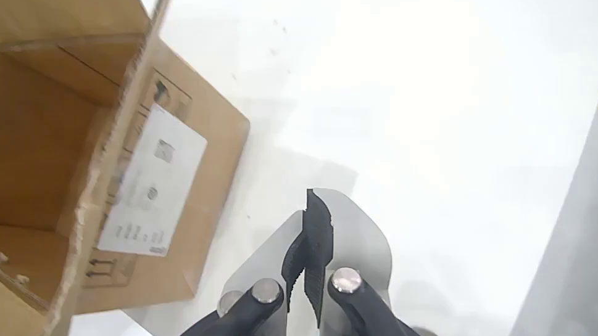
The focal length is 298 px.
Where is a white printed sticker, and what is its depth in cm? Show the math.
Position in the image: (152, 189)
Edge pixels: (129, 253), (180, 120)
Apparent span = sqrt((180 - 129)**2 + (253 - 120)**2) = 142 px
True span ~ 12.8 cm
Distance from the camera = focal length * true span / apparent span = 298 * 12.8 / 142 = 26.9 cm
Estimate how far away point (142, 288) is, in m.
0.291
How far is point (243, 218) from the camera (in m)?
0.362
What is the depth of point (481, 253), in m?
0.271
